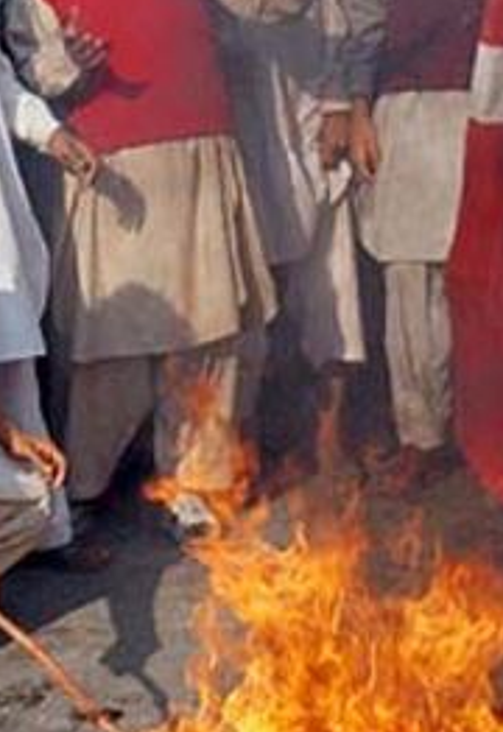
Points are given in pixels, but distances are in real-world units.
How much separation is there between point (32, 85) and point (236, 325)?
908 millimetres

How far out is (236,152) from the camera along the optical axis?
6250mm

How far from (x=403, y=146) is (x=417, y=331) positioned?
578 mm

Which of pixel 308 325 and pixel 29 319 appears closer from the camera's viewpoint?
pixel 29 319

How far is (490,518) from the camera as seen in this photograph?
20.6 feet

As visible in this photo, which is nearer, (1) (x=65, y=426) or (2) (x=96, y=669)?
(2) (x=96, y=669)

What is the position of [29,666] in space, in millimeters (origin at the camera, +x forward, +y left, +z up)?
(5360, 548, -740)

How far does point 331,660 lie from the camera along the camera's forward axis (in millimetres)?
4351

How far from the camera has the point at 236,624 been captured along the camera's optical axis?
5477 millimetres

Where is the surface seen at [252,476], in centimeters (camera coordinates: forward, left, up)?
(659, 0, -34)

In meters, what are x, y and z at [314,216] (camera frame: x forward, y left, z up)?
(6.84, -0.20, 0.48)

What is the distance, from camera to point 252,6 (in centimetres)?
619

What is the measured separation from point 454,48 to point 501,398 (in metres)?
1.47

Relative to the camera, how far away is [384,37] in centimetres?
661

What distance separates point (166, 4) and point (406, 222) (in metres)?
1.11

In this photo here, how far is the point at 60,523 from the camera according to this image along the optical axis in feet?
19.4

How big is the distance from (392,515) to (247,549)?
63cm

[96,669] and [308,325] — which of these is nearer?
[96,669]

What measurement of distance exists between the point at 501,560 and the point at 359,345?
123 centimetres

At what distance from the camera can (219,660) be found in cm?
519

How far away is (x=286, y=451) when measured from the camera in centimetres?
696
